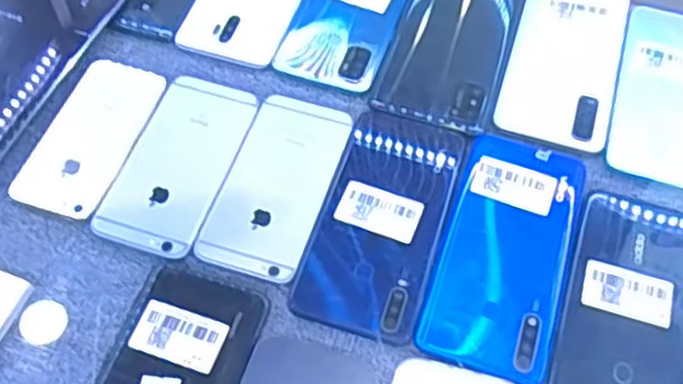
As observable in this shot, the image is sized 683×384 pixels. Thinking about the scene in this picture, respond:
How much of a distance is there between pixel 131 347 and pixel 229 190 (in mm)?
119

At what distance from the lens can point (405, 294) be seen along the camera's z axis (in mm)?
445

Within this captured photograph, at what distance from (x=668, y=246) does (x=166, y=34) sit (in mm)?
374

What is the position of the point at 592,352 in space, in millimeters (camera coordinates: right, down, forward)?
(143, 91, 433)

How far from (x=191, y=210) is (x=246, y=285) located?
62mm

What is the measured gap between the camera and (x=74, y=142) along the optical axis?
502 mm

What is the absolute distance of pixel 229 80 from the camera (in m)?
0.540

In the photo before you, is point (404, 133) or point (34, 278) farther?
point (404, 133)

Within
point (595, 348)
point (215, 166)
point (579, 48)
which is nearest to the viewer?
point (595, 348)

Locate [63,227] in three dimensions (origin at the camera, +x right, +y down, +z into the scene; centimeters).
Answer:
(-17.6, 2.3, 47.4)

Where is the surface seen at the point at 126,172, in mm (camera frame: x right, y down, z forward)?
(-140, -13, 491)

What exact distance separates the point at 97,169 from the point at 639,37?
1.298 ft

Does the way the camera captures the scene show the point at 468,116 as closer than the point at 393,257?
No

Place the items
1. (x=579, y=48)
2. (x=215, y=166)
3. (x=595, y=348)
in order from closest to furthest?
(x=595, y=348) < (x=215, y=166) < (x=579, y=48)

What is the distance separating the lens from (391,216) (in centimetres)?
47.3

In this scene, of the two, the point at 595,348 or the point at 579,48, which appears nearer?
the point at 595,348

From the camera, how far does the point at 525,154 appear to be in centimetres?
50.4

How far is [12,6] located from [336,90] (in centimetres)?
49.3

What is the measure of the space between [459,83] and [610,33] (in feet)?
0.407

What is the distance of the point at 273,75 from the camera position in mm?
543

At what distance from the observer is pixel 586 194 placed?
0.488 m

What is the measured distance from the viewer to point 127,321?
0.435 metres

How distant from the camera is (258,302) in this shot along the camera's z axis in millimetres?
447
